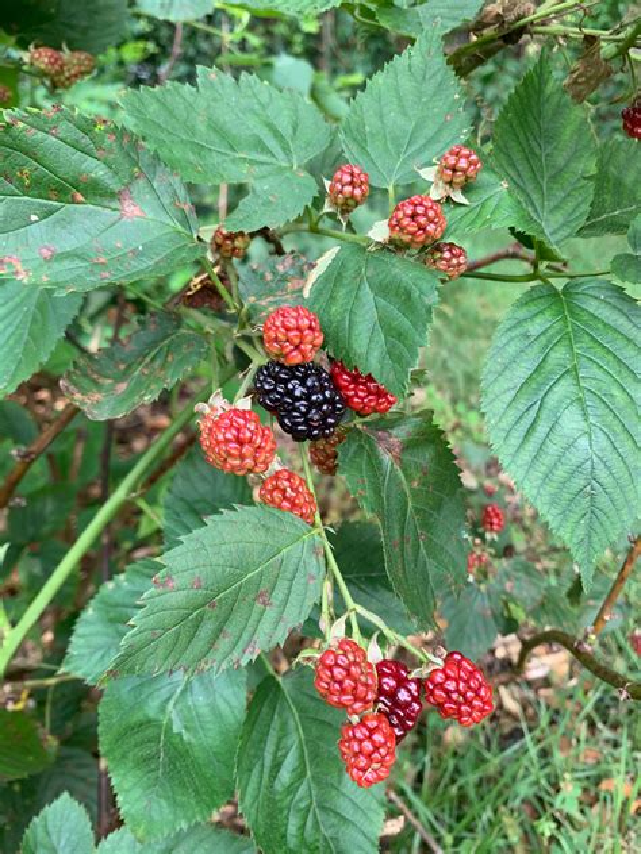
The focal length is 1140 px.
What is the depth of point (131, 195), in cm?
26.3
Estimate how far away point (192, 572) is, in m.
0.245
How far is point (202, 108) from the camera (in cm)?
27.5
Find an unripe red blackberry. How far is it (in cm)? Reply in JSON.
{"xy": [346, 677], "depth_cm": 23.9}
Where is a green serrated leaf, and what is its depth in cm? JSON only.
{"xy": [227, 593], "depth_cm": 24.7}
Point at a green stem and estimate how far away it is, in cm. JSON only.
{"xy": [330, 554], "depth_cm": 25.9}
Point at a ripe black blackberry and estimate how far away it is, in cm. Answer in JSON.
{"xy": [300, 399], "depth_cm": 25.2}
